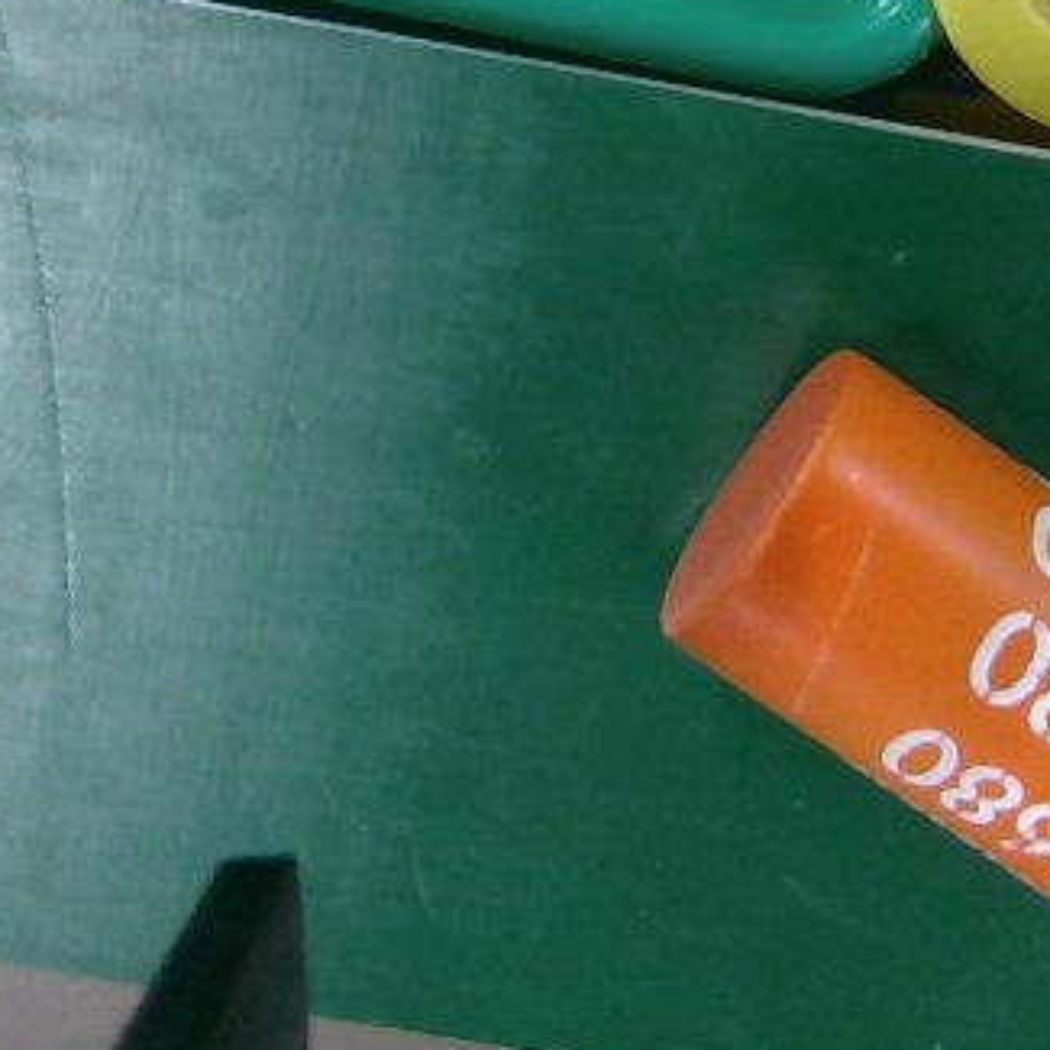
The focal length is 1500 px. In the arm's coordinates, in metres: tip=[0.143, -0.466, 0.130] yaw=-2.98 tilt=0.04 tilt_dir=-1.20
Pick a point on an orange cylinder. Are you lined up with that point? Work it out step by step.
Orange cylinder: pixel (883, 579)
Where the gripper would land: (721, 696)
Gap right in the image ≈ 0.018 m
Gap up in the image ≈ 0.025 m
Image right, in the arm's axes = (cos(yaw), sin(yaw)) = (cos(-2.98), sin(-2.98)) = (-0.987, -0.161)
Image up, in the arm's axes = (-sin(yaw), cos(yaw)) = (0.161, -0.987)
Move = gap right · image right + gap up · image up = 0.018 · (-0.987, -0.161) + 0.025 · (0.161, -0.987) = (-0.014, -0.028) m
Target = tip + move = (0.143, -0.466) + (-0.014, -0.028) = (0.129, -0.494) m
Distance to move = √((-0.014)² + (-0.028)²) = 0.031 m
Lined up (within 0.02 m)? 0.031 ≥ 0.02, so no
